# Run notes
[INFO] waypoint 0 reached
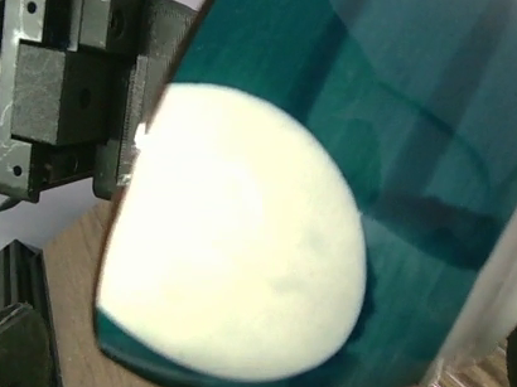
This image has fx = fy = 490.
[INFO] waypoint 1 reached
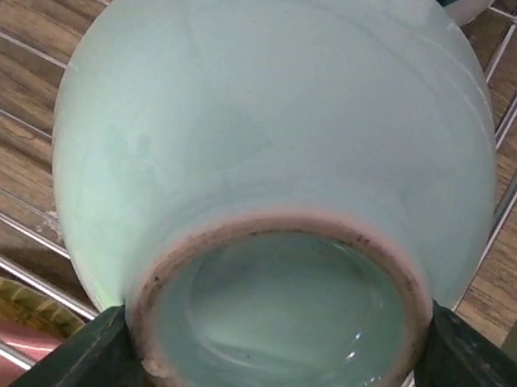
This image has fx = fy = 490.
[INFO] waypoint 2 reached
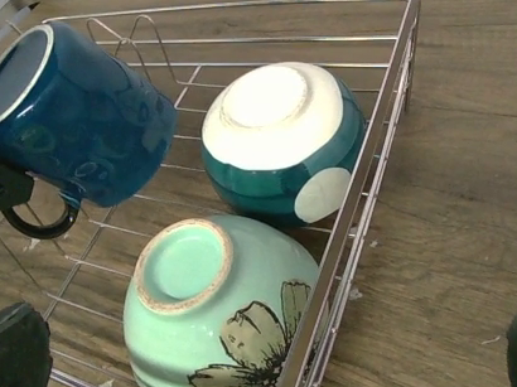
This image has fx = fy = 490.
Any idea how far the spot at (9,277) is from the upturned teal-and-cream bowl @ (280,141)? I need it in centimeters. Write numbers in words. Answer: twenty-seven centimetres
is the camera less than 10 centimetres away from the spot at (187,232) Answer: no
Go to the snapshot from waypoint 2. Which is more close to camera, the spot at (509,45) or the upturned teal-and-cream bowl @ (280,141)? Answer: the upturned teal-and-cream bowl @ (280,141)
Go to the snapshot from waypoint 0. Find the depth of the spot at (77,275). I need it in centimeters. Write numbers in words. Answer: fifty-eight centimetres
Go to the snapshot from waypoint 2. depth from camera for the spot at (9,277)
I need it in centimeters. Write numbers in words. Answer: forty-one centimetres
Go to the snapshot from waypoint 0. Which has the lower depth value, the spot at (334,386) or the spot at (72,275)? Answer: the spot at (334,386)
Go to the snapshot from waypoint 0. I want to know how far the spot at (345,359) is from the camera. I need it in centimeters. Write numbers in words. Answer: seven centimetres
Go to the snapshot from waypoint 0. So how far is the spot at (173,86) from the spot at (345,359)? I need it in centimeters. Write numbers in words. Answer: four centimetres
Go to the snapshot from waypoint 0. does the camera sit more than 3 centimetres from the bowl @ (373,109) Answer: yes
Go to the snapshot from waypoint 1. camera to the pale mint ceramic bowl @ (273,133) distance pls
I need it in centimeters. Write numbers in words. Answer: eight centimetres
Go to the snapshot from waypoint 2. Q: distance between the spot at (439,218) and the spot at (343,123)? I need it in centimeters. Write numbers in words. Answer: nine centimetres
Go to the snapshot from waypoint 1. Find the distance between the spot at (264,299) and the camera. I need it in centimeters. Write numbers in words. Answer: nine centimetres
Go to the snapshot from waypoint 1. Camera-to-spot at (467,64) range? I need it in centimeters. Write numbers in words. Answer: ten centimetres
